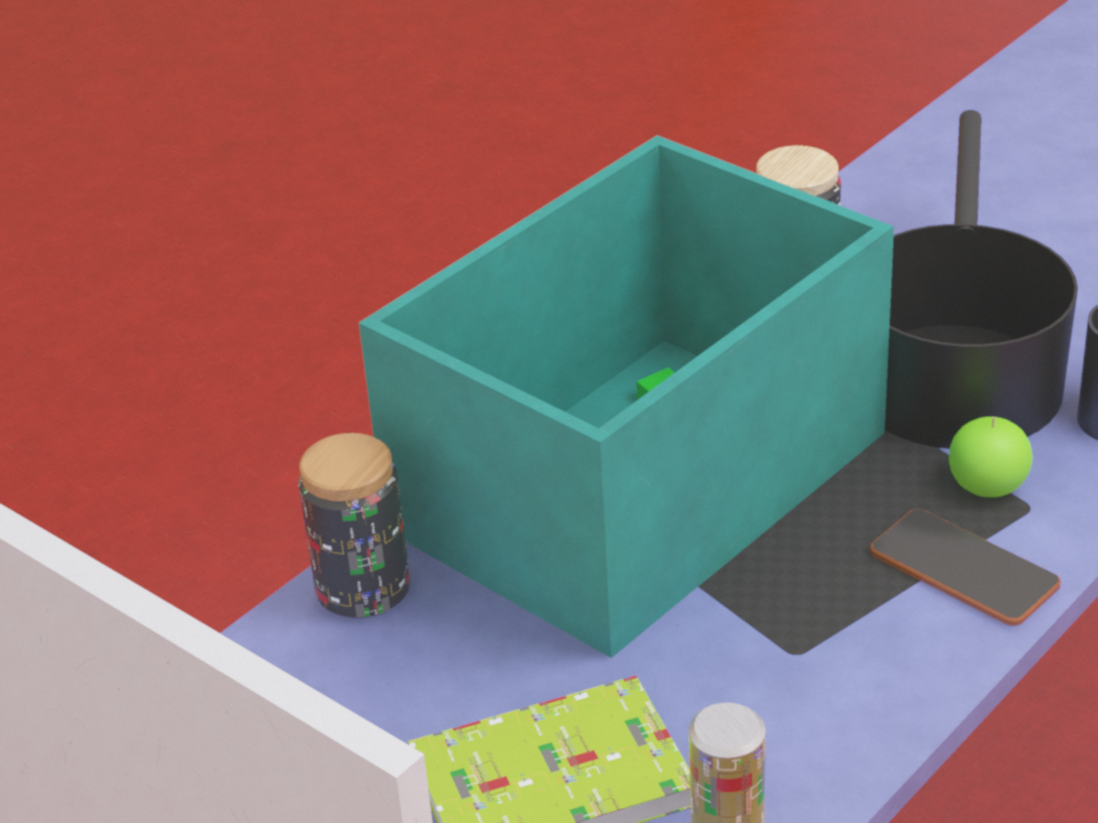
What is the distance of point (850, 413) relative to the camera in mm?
1936

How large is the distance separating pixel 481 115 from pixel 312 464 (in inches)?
102.65

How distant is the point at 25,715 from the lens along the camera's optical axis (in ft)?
4.482

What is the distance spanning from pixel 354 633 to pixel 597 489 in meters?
0.272

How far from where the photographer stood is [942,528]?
1.876 m

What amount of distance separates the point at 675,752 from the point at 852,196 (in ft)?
2.804

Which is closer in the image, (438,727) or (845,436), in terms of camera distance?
(438,727)

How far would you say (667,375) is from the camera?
2.049 meters

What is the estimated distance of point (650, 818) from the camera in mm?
1639

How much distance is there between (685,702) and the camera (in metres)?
1.736

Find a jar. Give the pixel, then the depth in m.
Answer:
(354, 525), 1.771 m

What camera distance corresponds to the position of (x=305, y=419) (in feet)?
11.611

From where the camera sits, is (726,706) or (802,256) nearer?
(726,706)

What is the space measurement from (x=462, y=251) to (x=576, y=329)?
1926 millimetres

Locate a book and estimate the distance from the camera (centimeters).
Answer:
(559, 763), 166.1 centimeters

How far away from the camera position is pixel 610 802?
1626mm

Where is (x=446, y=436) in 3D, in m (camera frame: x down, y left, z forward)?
(0.020, 0.083, 1.789)

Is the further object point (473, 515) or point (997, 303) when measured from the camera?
point (997, 303)

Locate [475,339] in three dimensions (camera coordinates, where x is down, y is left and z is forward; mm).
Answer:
(-62, 63, 1902)
